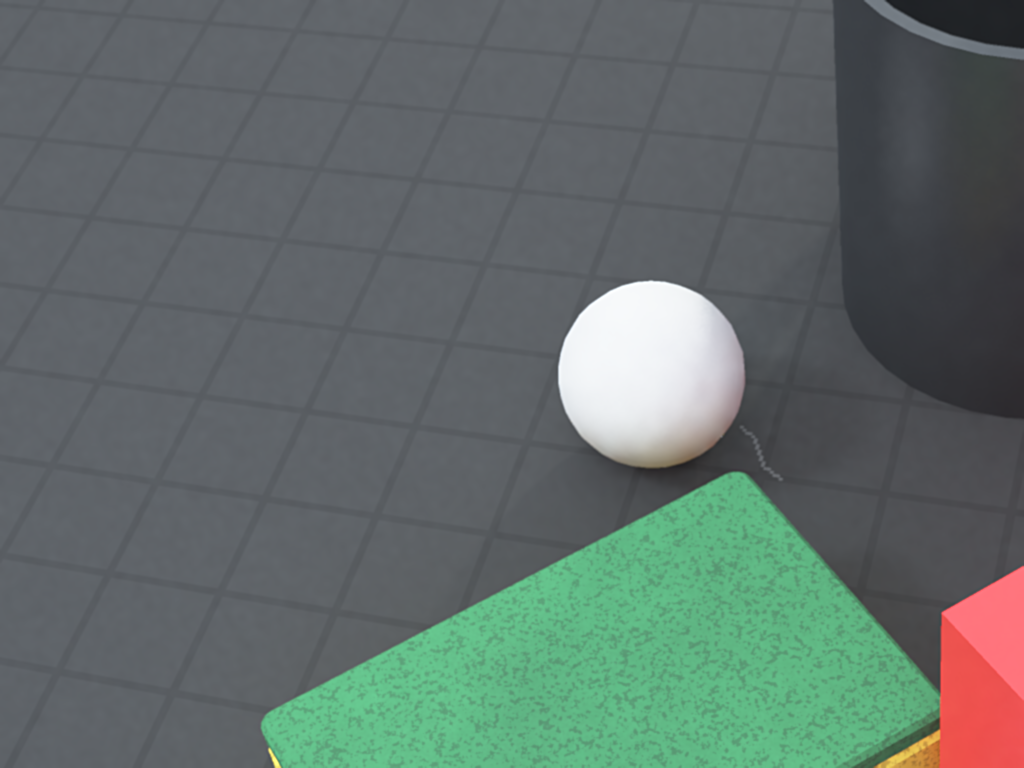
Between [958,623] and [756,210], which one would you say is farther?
[756,210]

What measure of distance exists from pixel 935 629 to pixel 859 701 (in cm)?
5.2

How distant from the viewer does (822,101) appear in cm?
56.4

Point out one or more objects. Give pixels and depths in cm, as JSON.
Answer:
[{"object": "ball", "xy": [651, 374], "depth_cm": 45.9}]

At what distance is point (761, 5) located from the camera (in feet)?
1.95

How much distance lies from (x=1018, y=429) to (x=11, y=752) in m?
0.22

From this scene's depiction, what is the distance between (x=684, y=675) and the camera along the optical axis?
1.349ft

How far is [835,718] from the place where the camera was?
40.0 centimetres

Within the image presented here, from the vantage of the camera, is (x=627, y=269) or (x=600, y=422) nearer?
(x=600, y=422)

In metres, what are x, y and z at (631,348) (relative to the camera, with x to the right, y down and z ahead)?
(0.025, -0.007, 0.461)

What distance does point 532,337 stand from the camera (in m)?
0.52

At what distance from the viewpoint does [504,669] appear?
0.42 m

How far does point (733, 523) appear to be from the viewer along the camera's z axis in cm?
43.4

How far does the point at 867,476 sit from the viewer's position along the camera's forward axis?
478mm

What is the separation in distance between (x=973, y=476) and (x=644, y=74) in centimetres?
15.9

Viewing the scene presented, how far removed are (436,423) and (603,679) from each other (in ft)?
0.36

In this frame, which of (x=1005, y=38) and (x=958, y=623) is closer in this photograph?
(x=958, y=623)

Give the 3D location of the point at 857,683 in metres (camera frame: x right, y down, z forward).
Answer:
(0.063, 0.054, 0.405)
